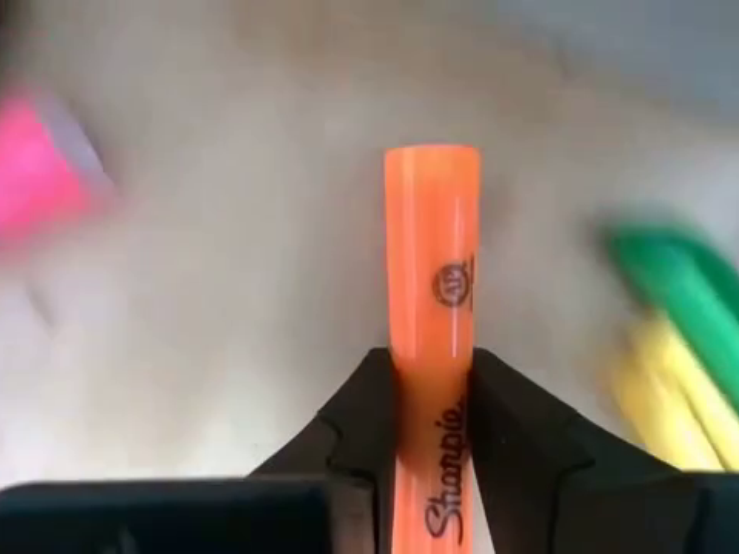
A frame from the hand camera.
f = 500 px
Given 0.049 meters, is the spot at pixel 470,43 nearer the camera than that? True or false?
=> false
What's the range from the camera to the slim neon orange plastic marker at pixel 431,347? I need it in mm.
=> about 87 millimeters
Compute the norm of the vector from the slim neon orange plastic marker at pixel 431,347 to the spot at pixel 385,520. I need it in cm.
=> about 2.9 centimeters
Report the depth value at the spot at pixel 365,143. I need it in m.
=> about 0.096 meters
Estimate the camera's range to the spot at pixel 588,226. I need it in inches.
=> about 3.9 inches
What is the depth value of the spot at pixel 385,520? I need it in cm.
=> about 7.1 centimeters
